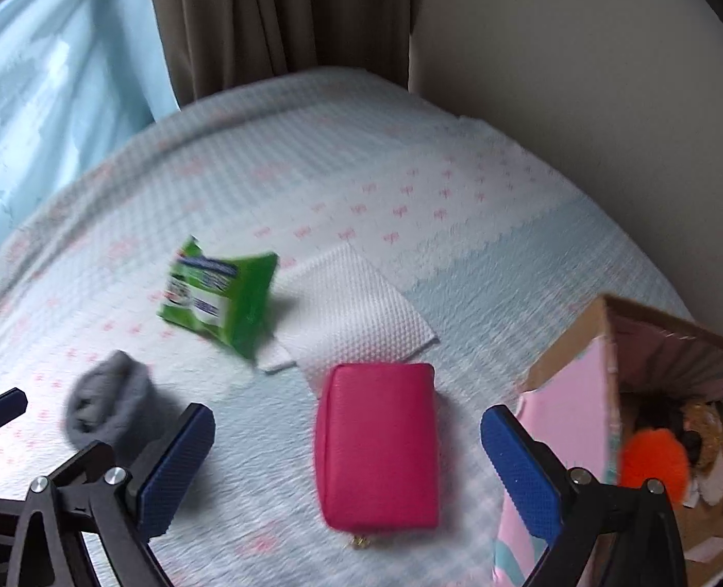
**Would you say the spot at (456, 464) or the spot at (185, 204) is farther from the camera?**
the spot at (185, 204)

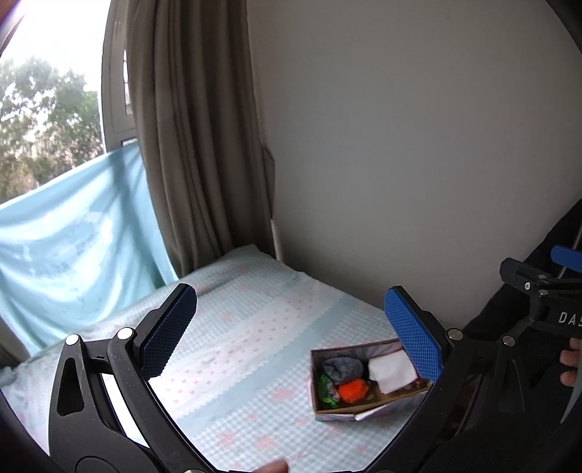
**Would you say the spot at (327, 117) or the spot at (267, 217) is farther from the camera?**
the spot at (267, 217)

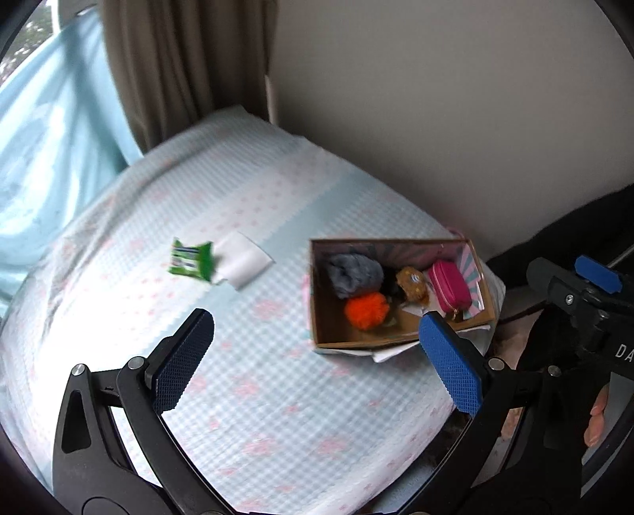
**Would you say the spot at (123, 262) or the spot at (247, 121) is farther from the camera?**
the spot at (247, 121)

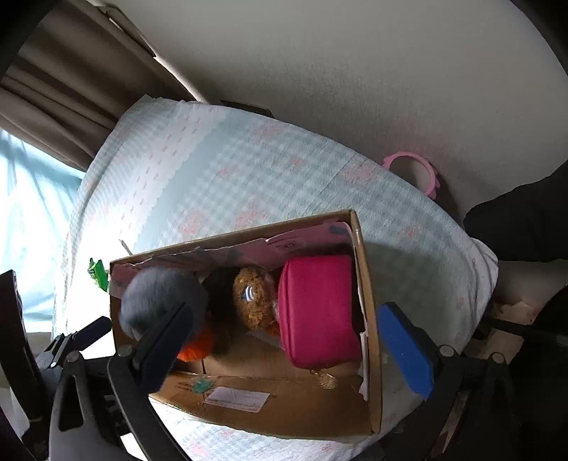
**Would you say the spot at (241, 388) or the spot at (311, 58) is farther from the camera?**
the spot at (311, 58)

